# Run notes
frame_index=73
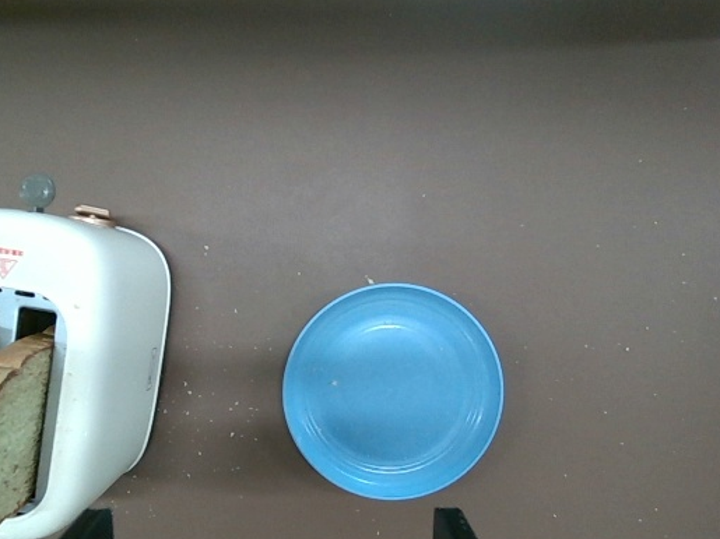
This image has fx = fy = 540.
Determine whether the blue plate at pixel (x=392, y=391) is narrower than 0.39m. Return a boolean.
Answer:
True
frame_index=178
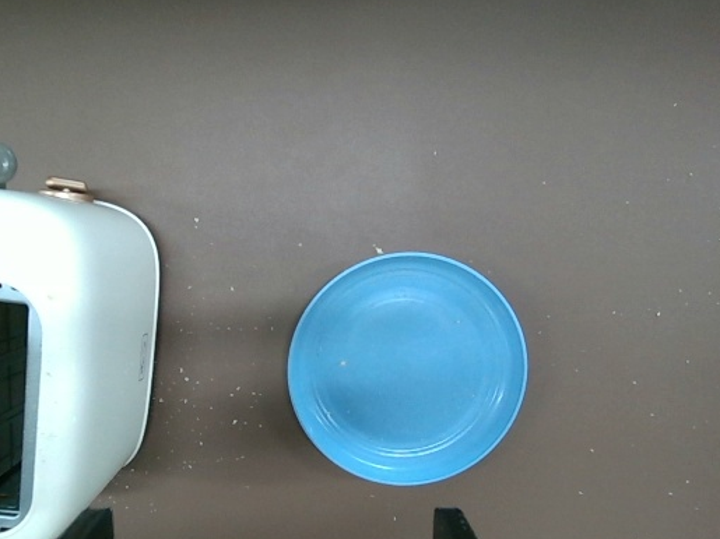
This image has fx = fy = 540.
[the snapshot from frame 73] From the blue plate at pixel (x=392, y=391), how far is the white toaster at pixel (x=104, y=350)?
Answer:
About 0.263m, straight-line.
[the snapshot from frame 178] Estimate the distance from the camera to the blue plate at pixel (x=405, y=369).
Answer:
Looks like 0.467m.
